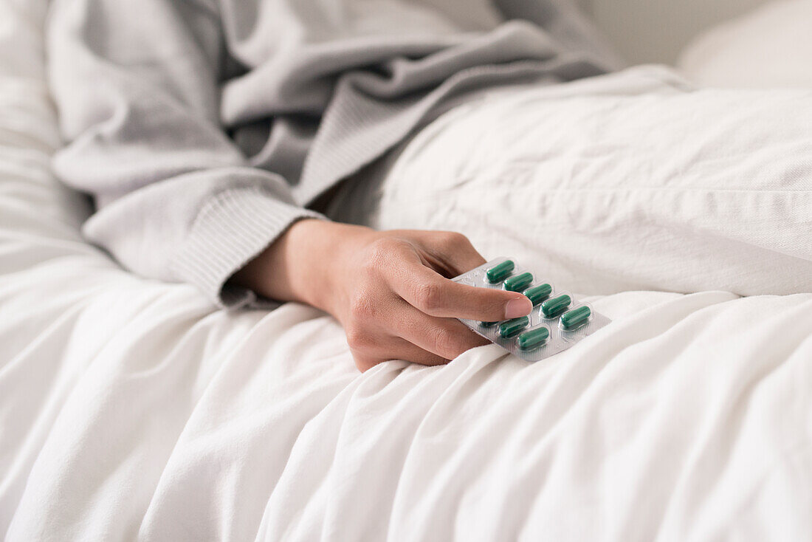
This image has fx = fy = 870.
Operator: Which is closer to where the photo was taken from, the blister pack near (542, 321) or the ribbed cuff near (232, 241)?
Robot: The blister pack
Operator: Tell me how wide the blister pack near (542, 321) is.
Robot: 0.042 m
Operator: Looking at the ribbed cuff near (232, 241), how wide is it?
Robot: 0.078 m
